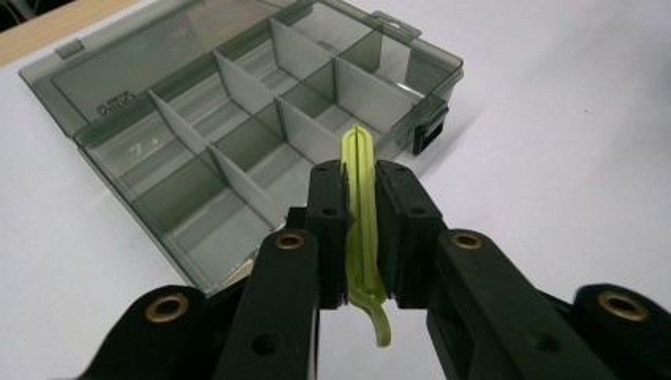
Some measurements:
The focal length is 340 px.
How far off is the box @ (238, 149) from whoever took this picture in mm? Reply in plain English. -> The box @ (238, 149) sits about 197mm away.
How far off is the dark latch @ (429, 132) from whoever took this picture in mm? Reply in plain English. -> The dark latch @ (429, 132) sits about 205mm away.
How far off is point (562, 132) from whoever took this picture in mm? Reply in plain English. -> Point (562, 132) sits about 232mm away.
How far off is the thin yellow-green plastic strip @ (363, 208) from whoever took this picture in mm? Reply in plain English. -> The thin yellow-green plastic strip @ (363, 208) sits about 94mm away.
